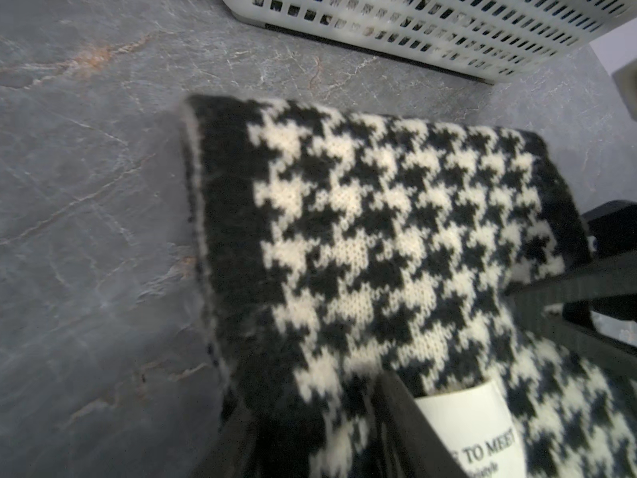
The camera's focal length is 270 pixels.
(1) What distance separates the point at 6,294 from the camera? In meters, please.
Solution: 0.092 meters
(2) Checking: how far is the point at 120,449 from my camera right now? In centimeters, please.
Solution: 9.2 centimeters
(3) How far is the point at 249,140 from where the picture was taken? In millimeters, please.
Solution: 113 millimeters
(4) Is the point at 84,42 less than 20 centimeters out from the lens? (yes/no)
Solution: yes
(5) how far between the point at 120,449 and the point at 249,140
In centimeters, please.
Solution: 11.5 centimeters
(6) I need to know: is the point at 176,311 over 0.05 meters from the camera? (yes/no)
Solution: yes
